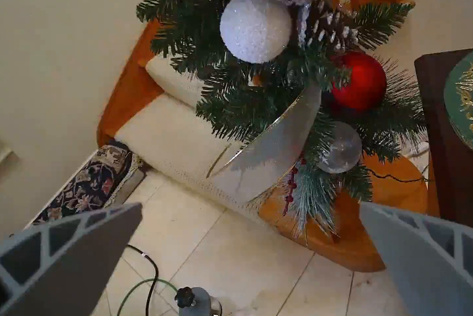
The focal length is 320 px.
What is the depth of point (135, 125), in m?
1.653
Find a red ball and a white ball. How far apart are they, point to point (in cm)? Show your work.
Red ball: at (362, 93), depth ≈ 36.0 cm
White ball: at (254, 20), depth ≈ 27.8 cm
Offset in the image plane ≈ 13.7 cm
Depth offset = 36.0 - 27.8 = 8.2 cm
Straight-line distance = √(offset in the image plane² + depth offset²) = √(13.7² + 8.2²) = 16.0 cm
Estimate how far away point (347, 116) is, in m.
0.386
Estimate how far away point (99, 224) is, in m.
0.084
